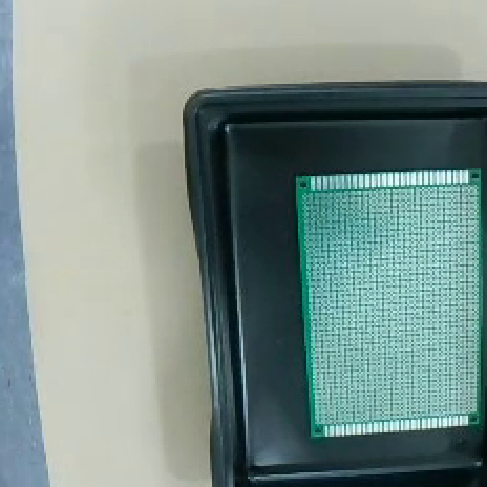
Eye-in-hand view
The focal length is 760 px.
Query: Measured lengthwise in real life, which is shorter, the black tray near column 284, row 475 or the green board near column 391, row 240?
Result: the green board
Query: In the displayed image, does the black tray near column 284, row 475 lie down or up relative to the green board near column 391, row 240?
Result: down
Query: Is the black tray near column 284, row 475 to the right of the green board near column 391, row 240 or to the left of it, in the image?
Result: left
